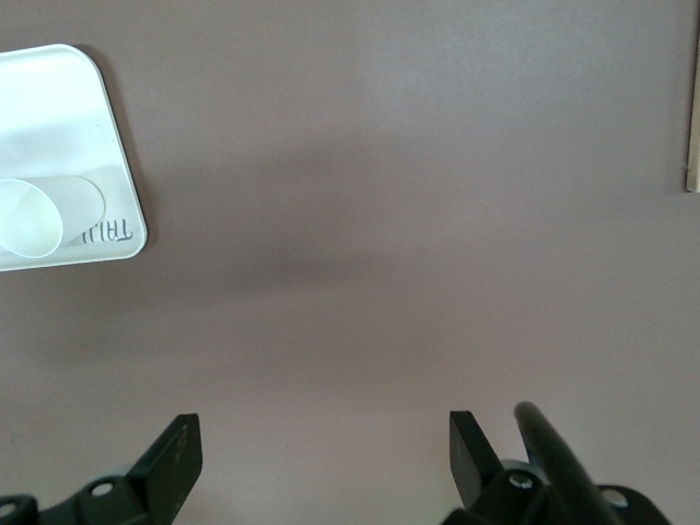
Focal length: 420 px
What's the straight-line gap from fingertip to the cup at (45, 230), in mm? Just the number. 420
